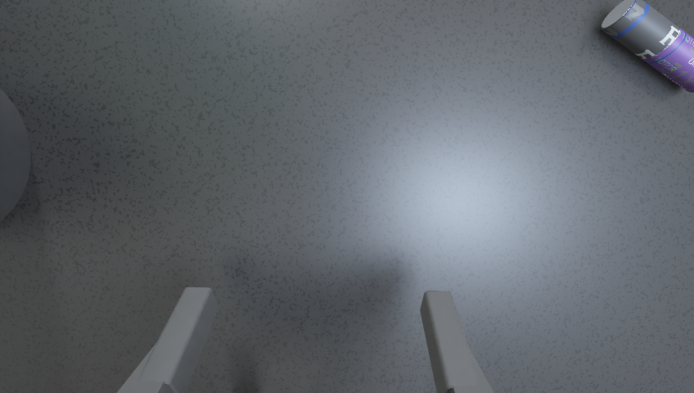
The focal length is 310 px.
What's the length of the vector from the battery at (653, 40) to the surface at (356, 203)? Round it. Straight line: 14 cm.
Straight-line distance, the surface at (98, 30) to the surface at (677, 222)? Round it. I'd say 27 cm.
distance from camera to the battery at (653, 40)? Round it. Around 13 cm.
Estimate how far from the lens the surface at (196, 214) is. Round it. Roughly 13 cm from the viewpoint.
